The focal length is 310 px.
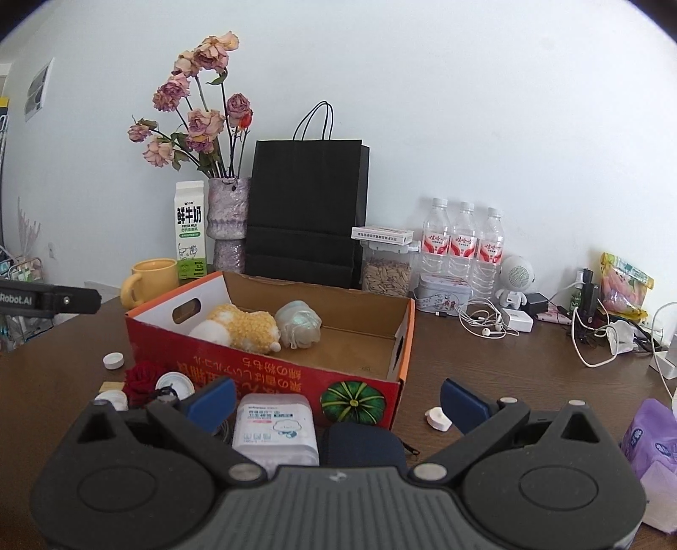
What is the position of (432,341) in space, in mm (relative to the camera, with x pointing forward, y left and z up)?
(487, -149, -57)

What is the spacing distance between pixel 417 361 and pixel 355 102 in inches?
23.42

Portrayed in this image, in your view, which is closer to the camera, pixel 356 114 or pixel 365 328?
pixel 365 328

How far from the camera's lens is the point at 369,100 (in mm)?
616

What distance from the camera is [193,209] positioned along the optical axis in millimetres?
641

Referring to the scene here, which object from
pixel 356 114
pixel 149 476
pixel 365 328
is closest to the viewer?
pixel 149 476

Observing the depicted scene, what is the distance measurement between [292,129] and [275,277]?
0.370m

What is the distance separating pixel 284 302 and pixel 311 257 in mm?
184

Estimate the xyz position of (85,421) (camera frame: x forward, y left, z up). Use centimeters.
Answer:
(6.0, 6.9, -3.1)

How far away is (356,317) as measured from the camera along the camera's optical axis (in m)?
0.480

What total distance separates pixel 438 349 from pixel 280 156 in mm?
499

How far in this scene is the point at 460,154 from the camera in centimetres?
60.9

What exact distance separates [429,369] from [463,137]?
0.524 m

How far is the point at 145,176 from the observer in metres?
0.830

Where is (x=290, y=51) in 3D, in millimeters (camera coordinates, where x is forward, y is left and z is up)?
(609, 126, 657)

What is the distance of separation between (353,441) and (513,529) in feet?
0.690

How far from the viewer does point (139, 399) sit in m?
0.266

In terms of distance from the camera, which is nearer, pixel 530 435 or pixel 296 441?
pixel 530 435

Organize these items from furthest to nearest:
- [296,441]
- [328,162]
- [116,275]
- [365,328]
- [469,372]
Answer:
[116,275] > [328,162] > [365,328] > [469,372] > [296,441]

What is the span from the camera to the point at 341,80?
61.2 centimetres

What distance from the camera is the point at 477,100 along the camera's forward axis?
0.553 m

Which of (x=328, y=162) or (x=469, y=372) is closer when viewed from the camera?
(x=469, y=372)

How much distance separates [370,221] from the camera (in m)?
0.713
